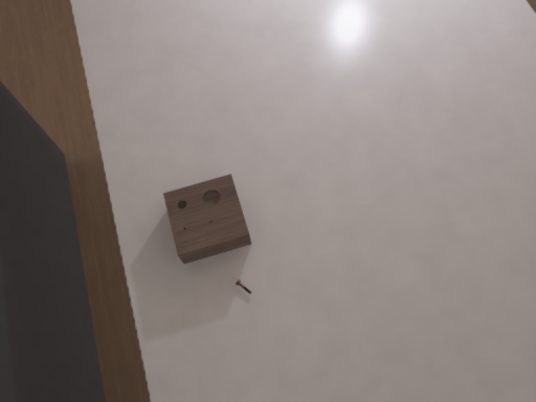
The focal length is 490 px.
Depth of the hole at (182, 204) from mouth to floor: 1.5 cm
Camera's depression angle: 67°
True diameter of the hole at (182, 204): 1.8 cm
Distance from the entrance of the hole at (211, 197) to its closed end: 0.9 cm
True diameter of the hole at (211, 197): 3.3 cm
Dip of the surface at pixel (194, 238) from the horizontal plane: 0°
